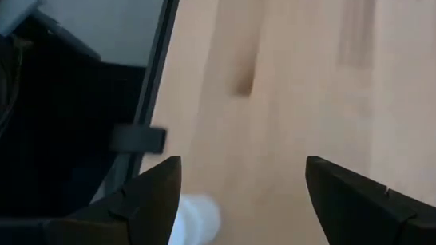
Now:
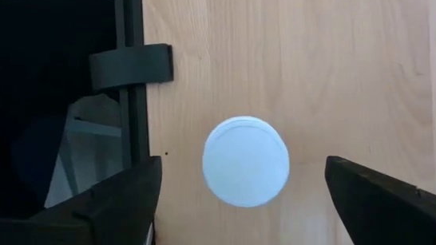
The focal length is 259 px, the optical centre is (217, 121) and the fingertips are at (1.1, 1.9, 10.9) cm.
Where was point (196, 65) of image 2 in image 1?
[182, 143]
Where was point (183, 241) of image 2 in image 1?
out of view
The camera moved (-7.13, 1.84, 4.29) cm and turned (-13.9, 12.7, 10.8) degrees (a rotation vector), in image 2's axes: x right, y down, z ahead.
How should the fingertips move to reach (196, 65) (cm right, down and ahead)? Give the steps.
In image 1: (182, 143)
Lens distortion: small
Without the rotation = (182, 143) rotated by (13.9, -12.7, -10.8) degrees = (119, 92)
Shift in x = 119 − 196 = -77 px
Pixels from centre = 119 − 217 = -98 px
Depth = (focal length × move right − pixels from centre × move ahead) / shift = (259 × (-7.13) − (-98) × 4.29) / (-77) = (-1846.67 − (-420.42)) / (-77) = -1426.25 / (-77) = 18.5 cm
Right of the camera = (x − centre x) × depth / focal length = (196 − 217) × 18.5 / 259 = -1.5 cm
Down from the camera = (y − centre y) × depth / focal length = (65 − 121) × 18.5 / 259 = -4.0 cm
Offset = (right, down, depth) − fingertips = (-1.5, -4.0, 18.5) − (1.1, 1.9, 10.9) = (-2.6, -5.9, 7.6) cm
Would the fingertips close on that exact spot? no
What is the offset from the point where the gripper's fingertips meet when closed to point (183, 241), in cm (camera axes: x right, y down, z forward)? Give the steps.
In image 1: out of view, so can't triangulate
Depth ≈ 19.7 cm
Right of the camera = (x − centre x) × depth / focal length = (183 − 217) × 19.7 / 259 = -2.6 cm
Down from the camera = (y − centre y) × depth / focal length = (241 − 121) × 19.7 / 259 = 9.1 cm
Offset = (right, down, depth) − fingertips = (-2.6, 9.1, 19.7) − (1.1, 1.9, 10.9) = (-3.7, 7.2, 8.8) cm
Would the fingertips close on that exact spot? no
